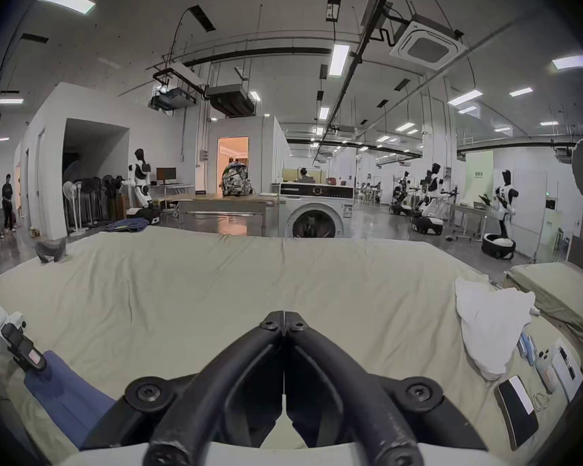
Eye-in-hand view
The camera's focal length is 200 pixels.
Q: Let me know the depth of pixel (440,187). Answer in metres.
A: Measured from the camera, pixel (440,187) is 3.28 meters away.
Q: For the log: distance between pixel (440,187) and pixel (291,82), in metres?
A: The estimated distance from pixel (291,82) to pixel (440,187) is 6.72 meters.
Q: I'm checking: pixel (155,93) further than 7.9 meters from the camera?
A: no
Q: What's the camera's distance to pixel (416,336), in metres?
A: Relative to the camera, pixel (416,336) sits at a depth of 0.32 meters.
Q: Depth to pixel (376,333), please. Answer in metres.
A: The distance between the camera and pixel (376,333) comes out to 0.35 meters.
